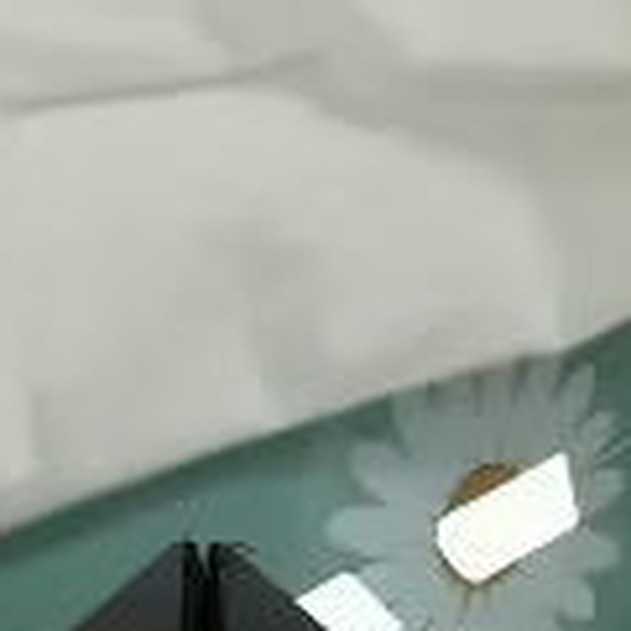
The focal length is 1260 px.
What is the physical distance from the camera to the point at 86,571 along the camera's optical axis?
305mm

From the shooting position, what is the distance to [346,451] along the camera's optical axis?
354mm

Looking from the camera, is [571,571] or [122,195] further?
[571,571]

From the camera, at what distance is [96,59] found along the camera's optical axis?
0.30 meters

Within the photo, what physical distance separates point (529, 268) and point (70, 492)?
165 mm

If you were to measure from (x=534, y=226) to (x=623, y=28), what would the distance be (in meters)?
0.07

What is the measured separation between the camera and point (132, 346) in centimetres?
31.0

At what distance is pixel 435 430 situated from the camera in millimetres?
375

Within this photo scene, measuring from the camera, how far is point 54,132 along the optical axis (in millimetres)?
294

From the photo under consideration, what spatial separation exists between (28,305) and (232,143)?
0.07 m

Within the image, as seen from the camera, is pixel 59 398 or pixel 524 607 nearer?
pixel 59 398

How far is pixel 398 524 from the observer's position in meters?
0.37

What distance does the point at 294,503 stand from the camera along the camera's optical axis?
34.4 cm

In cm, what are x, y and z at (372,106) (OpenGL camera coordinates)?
(1.6, 5.7, -35.2)

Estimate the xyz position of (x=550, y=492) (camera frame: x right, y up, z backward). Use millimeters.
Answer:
(75, -57, -407)

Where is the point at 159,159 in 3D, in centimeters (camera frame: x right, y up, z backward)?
(-3.9, 3.9, -31.2)

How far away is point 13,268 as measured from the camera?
28.9 centimetres

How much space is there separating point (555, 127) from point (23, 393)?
192 mm

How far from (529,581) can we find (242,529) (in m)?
0.12

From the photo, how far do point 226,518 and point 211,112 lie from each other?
106 millimetres
